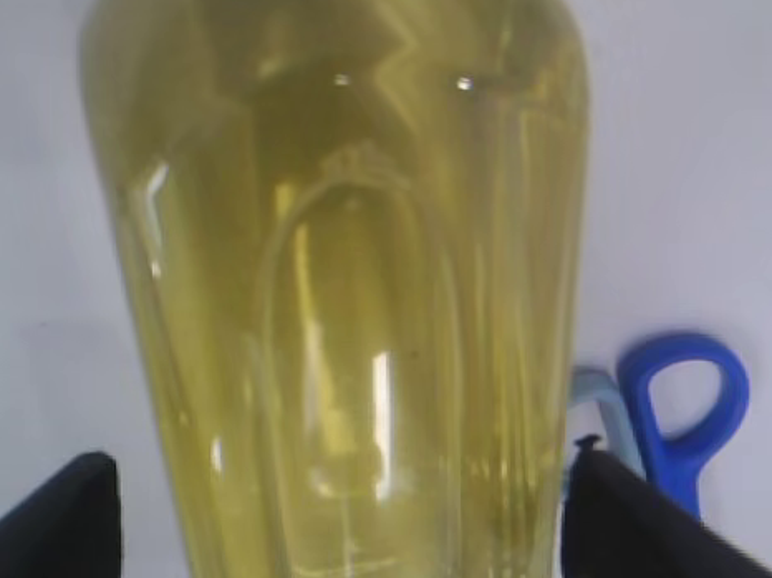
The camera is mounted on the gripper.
If this image were projected onto a thin translucent screen, which side of the scissors near [671, 462] would the bottle near [337, 115] seem to be on, right or left, to someone standing behind the screen?
Answer: right
If this photo were mirrored top-to-bottom, would the bottle near [337, 115] appear on the left or right of the scissors near [671, 462]?
Answer: left
